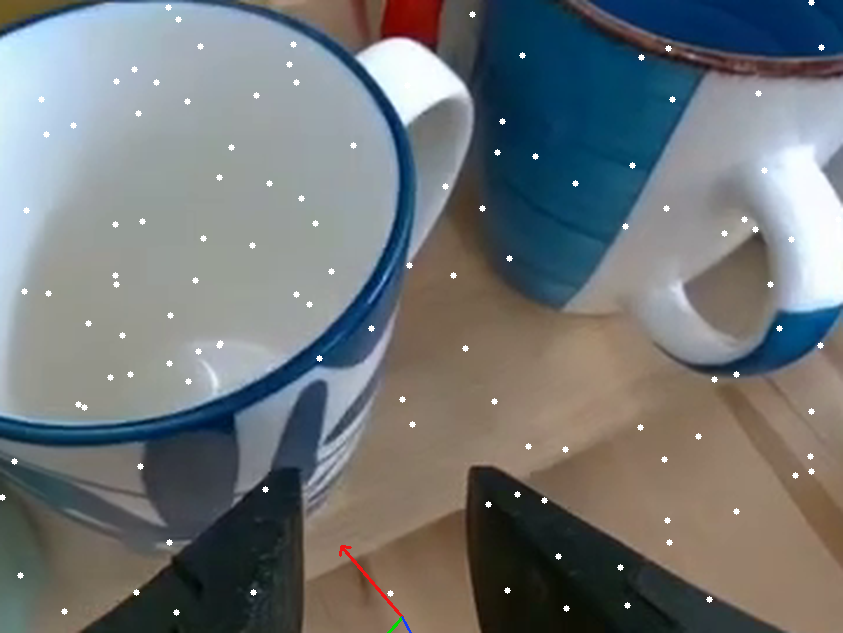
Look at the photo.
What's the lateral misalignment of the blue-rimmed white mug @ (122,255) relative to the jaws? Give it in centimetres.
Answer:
left 5.0
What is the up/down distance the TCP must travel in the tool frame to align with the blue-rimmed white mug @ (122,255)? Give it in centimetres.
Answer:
up 2.4
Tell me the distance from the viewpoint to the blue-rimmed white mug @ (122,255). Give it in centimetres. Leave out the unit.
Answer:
15.3
